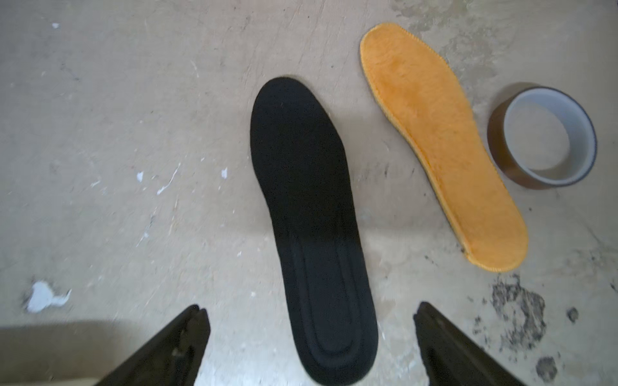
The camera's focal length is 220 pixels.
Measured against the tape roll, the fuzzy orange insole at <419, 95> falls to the left in the image.
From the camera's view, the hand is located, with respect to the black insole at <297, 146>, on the right.
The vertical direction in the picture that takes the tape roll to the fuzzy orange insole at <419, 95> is up.
